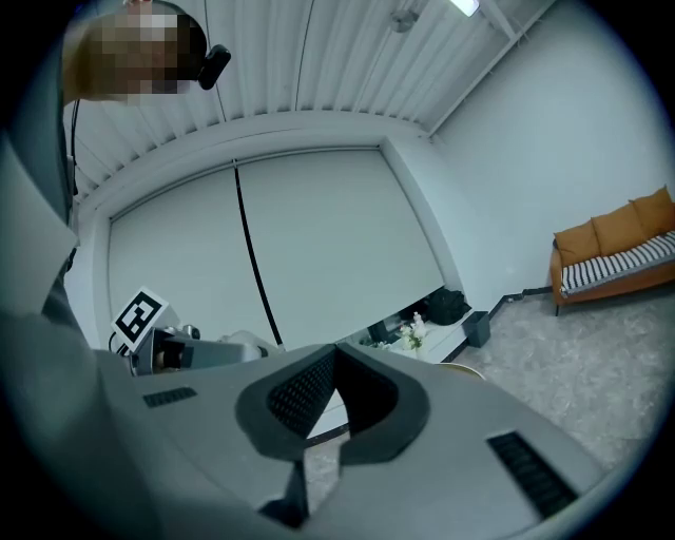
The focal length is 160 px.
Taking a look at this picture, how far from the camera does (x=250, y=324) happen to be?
3.559 ft

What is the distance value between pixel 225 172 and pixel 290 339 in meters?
1.700

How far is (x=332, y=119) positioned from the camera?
1.366 meters

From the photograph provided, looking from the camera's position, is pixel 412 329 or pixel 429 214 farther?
pixel 429 214

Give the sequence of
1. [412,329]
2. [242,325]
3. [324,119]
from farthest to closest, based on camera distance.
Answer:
[324,119], [242,325], [412,329]

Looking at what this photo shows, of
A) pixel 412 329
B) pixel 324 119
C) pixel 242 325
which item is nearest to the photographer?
pixel 412 329

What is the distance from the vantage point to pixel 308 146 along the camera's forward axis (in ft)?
4.933

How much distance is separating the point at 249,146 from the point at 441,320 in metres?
2.520

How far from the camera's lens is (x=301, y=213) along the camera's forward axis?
1373 millimetres

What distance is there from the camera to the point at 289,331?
1159 mm

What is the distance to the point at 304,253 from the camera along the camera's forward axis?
4.291ft

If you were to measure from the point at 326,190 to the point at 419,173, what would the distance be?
114.2cm

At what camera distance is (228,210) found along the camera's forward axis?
121.1cm

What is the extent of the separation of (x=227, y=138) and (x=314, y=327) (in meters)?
1.890

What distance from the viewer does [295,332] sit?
1.168m

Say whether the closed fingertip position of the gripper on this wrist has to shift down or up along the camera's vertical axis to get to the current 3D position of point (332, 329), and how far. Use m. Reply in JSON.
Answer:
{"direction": "down", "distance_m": 0.456}

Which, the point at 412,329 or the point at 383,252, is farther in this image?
the point at 383,252

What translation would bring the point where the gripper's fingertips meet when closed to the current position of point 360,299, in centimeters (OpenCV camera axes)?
(20.8, 22.3, 123.4)

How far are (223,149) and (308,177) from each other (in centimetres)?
90.2

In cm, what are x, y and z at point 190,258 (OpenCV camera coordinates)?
(-122.4, -6.7, 105.3)

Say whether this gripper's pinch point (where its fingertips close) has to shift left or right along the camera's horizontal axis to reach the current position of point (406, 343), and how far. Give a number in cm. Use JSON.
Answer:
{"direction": "right", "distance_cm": 35.9}

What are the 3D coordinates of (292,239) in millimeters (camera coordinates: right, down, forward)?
(-373, -229, 1309)

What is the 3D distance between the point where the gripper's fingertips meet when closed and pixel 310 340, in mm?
1213

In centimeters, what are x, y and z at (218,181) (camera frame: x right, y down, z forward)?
(-115.1, -83.1, 123.5)

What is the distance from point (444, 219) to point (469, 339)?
1303mm

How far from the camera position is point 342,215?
1.462m
